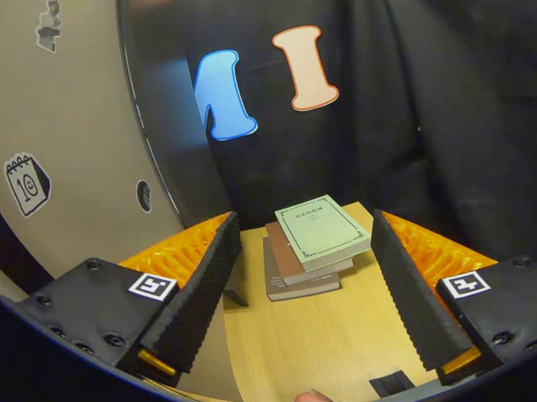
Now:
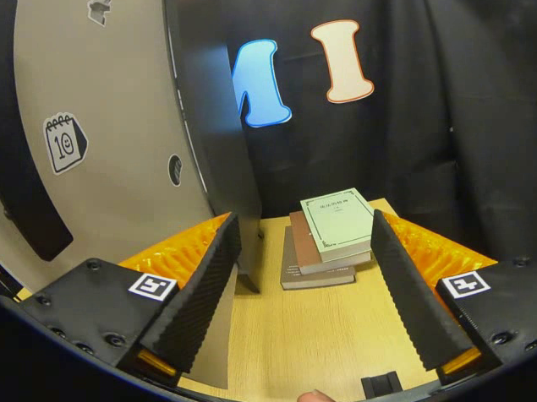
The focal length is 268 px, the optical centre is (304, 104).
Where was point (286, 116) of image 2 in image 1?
[252, 127]
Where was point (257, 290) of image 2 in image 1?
[244, 303]
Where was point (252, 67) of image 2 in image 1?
[214, 79]
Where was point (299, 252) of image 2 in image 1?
[280, 263]
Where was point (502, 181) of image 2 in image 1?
[476, 177]
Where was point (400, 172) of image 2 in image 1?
[372, 175]
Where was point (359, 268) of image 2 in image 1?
[343, 275]
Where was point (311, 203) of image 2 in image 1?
[286, 214]
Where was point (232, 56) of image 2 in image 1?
[192, 69]
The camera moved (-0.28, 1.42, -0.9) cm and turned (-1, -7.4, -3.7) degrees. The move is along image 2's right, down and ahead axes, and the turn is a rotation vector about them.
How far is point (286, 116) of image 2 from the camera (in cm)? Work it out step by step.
Same point in image 1: (252, 127)
Lens distortion: small
Corrected for the turn = (252, 127) rotated by (1, 7.4, 3.7) degrees = (286, 120)
Parallax in y = 120 - 116 = 4 px, too small to triangulate
Depth by eye ≈ 79.0 cm
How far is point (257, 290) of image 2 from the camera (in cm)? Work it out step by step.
Same point in image 1: (244, 303)
Lens distortion: too large to triangulate
Depth by eye ≈ 42.2 cm
